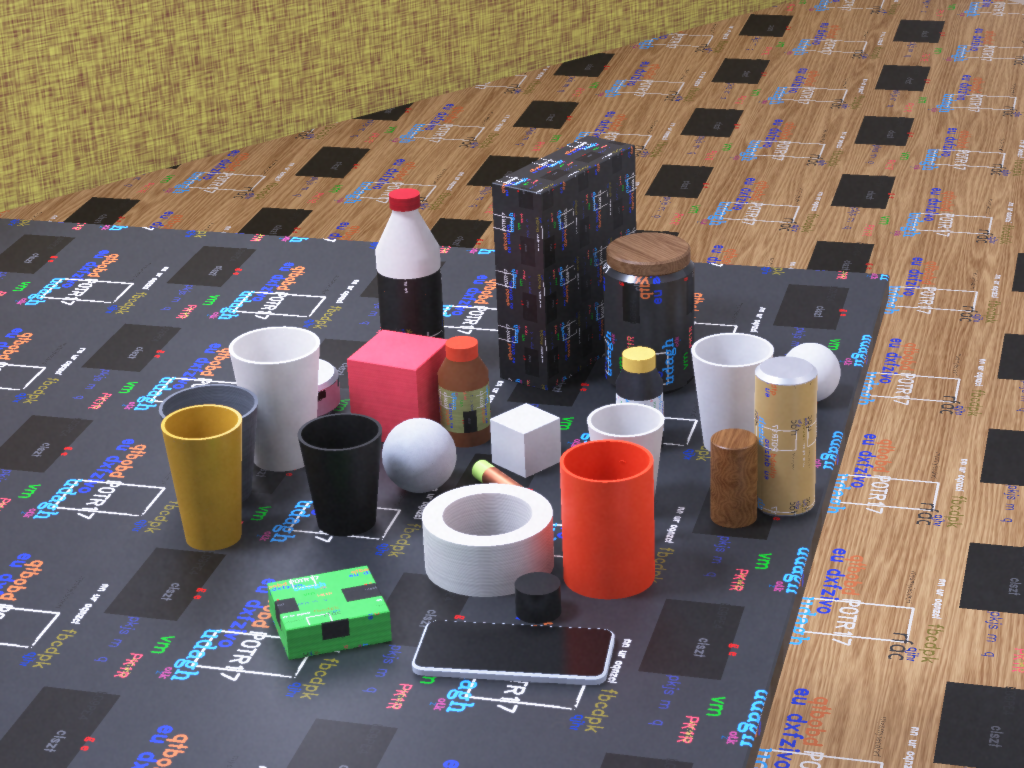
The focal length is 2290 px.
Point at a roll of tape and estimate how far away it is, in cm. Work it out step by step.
Pixel: (487, 538)
Edges: (424, 542), (552, 538)
Size in pixels = sqrt((552 - 424)^2 + (542 - 538)^2) = 128 px
True size ≈ 10.6 cm
Distance = focal length * true size / size in pixels = 2290 * 10.6 / 128 = 189.6 cm
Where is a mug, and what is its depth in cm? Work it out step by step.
Pixel: (608, 518)
Edges: (606, 440), (608, 598)
Size in pixels = sqrt((608 - 606)^2 + (598 - 440)^2) = 158 px
True size ≈ 13.1 cm
Distance = focal length * true size / size in pixels = 2290 * 13.1 / 158 = 189.9 cm
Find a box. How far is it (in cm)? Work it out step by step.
Pixel: (558, 257)
Edges: (564, 147), (564, 380)
Size in pixels = 380 - 147 = 233 px
True size ≈ 22.9 cm
Distance = focal length * true size / size in pixels = 2290 * 22.9 / 233 = 225.1 cm
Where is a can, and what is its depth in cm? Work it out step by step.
Pixel: (786, 435)
Edges: (783, 517), (786, 356)
Size in pixels = sqrt((786 - 783)^2 + (517 - 356)^2) = 161 px
True size ≈ 14.1 cm
Distance = focal length * true size / size in pixels = 2290 * 14.1 / 161 = 200.6 cm
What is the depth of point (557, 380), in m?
2.247
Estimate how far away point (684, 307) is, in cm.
219.0
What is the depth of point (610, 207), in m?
2.254
